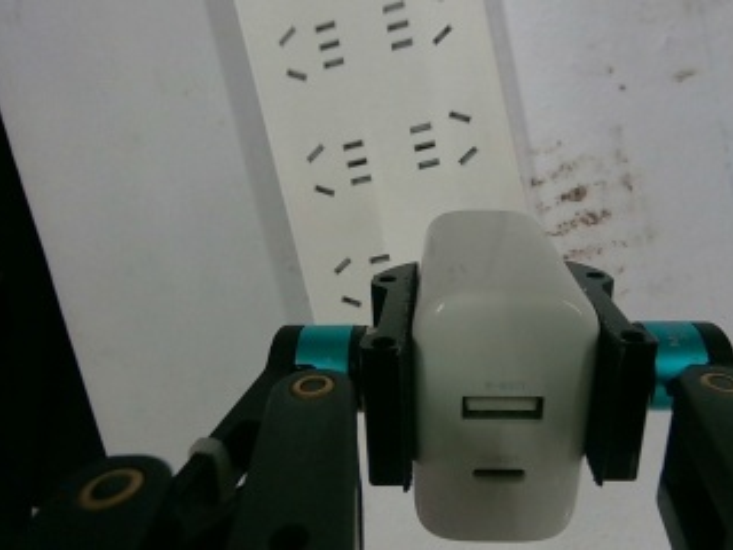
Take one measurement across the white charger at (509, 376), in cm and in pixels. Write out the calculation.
True span ≈ 2.9 cm
Endpoints: (414, 375), (591, 378)
Span in pixels = √((591 − 414)² + (378 − 375)²) = 177 px
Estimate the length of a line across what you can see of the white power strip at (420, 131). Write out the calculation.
True span ≈ 8.6 cm
Endpoints: (276, 167), (507, 111)
Span in pixels = √((507 − 276)² + (167 − 111)²) = 238 px
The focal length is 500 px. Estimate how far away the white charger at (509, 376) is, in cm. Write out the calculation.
Depth = focal length × true span / span in pixels = 500 × 2.9 / 177 = 8.2 cm
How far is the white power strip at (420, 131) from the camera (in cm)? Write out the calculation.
Depth = focal length × true span / span in pixels = 500 × 8.6 / 238 = 18.1 cm
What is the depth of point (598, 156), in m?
0.197
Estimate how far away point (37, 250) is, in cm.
23.0
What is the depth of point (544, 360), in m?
0.079
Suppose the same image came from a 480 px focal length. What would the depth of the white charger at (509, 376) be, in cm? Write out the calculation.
Depth = focal length × true span / span in pixels = 480 × 2.9 / 177 = 7.9 cm
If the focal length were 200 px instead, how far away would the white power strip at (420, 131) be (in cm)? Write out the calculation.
Depth = focal length × true span / span in pixels = 200 × 8.6 / 238 = 7.2 cm
